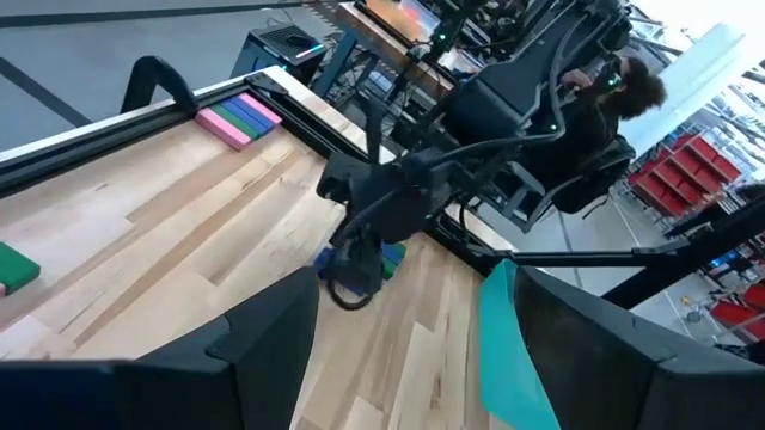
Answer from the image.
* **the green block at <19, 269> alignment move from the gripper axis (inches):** 11.2 left; 3.1 down
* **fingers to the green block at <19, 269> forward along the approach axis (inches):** 6.3
